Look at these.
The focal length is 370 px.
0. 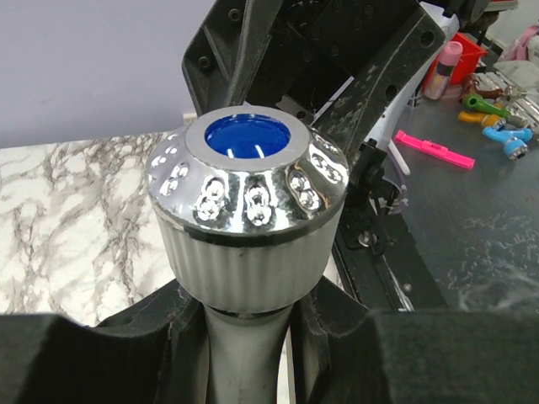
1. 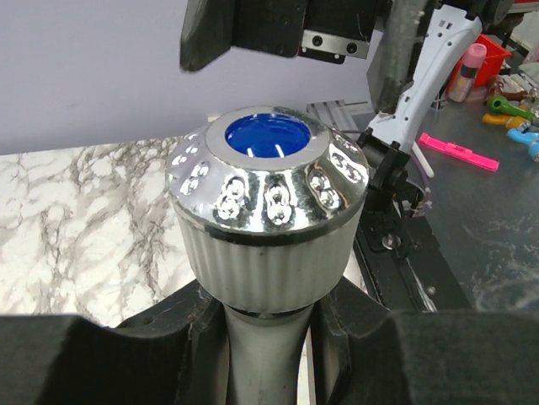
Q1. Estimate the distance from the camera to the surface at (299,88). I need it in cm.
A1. Relative to the camera, the surface at (299,88) sits at a depth of 81.1 centimetres.

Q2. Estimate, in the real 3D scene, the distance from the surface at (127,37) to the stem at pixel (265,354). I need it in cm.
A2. The distance separating the surface at (127,37) and the stem at pixel (265,354) is roughly 72.4 centimetres.

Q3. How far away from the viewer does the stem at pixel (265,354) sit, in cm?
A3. In camera coordinates, the stem at pixel (265,354) has a depth of 9.1 centimetres.

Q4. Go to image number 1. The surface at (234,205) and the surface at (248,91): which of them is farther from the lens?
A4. Of the surface at (234,205) and the surface at (248,91), the more distant from the viewpoint is the surface at (248,91).

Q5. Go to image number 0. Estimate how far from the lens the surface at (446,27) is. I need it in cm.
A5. The estimated depth of the surface at (446,27) from the camera is 45.7 centimetres.

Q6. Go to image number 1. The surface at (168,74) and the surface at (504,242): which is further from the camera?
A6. Comparing the surface at (168,74) with the surface at (504,242), the object at greater depth is the surface at (168,74).

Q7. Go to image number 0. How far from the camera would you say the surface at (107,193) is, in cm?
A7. The camera depth at the surface at (107,193) is 66.0 centimetres.

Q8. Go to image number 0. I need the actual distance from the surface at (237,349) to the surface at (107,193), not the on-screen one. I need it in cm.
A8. The surface at (237,349) and the surface at (107,193) are 63.9 centimetres apart.

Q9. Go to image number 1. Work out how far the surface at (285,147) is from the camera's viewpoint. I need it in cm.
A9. From where the picture was taken, the surface at (285,147) is about 6.4 centimetres away.

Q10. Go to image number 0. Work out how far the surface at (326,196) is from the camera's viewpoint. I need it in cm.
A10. The range from the camera to the surface at (326,196) is 6.2 centimetres.

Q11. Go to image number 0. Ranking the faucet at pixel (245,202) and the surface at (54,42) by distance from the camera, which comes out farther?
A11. Of the faucet at pixel (245,202) and the surface at (54,42), the one farther from the camera is the surface at (54,42).

